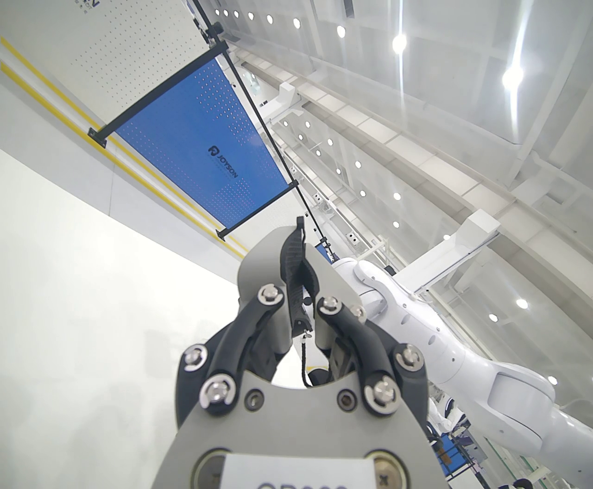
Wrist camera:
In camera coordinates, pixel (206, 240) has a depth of 237 centimetres.
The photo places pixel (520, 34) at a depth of 182 centimetres.
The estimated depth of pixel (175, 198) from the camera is 211 centimetres.
